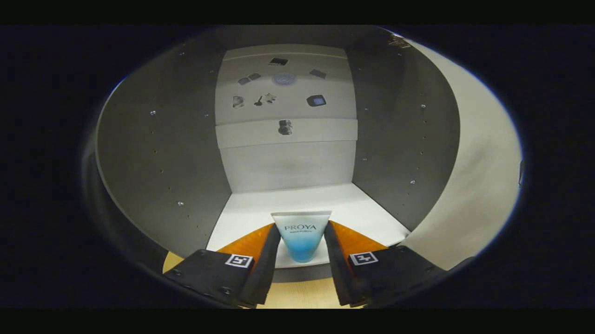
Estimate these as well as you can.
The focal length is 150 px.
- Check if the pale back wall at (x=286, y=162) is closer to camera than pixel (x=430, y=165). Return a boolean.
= False
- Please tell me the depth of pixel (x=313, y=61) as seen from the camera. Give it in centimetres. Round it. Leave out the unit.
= 32
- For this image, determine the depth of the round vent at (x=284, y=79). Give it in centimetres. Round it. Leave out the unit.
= 33
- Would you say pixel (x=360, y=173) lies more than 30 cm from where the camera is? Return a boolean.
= True
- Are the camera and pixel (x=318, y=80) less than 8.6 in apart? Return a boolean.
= False
